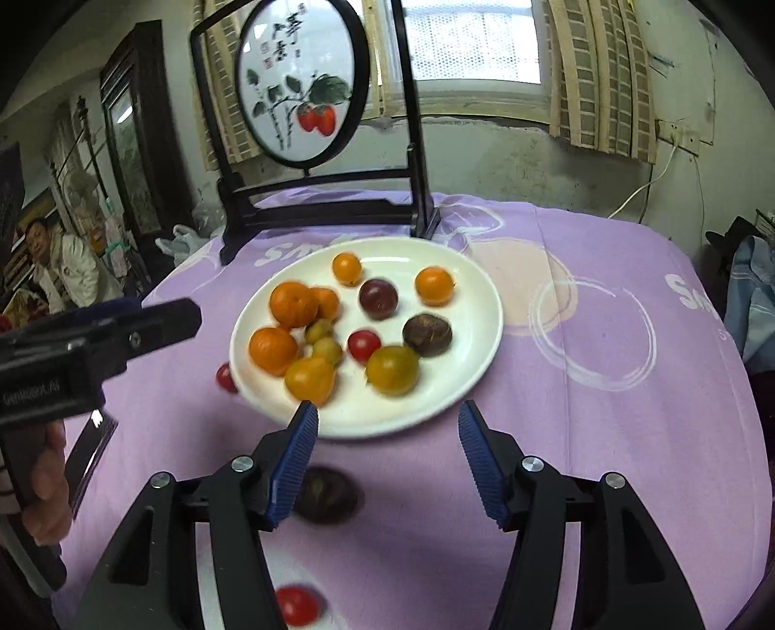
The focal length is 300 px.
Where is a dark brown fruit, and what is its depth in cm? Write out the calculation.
Location: (426, 333)
Edges: (409, 319), (446, 349)
Size in pixels = √((446 − 409)² + (349 − 319)²) = 48 px
Real size ≈ 4.0 cm
Depth = focal length × real size ÷ size in pixels = 300 × 4.0 ÷ 48 = 25.0 cm
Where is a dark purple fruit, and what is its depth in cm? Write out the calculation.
Location: (378, 296)
Edges: (369, 280), (388, 317)
Size in pixels = √((388 − 369)² + (317 − 280)²) = 42 px
Real size ≈ 3.9 cm
Depth = focal length × real size ÷ size in pixels = 300 × 3.9 ÷ 42 = 27.9 cm
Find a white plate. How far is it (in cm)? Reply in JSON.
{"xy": [356, 412], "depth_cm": 22.2}
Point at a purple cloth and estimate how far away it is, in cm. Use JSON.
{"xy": [617, 368], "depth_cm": 20.7}
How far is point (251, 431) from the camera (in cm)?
22.5
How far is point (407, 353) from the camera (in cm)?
21.5
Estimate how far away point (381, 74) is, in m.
0.707
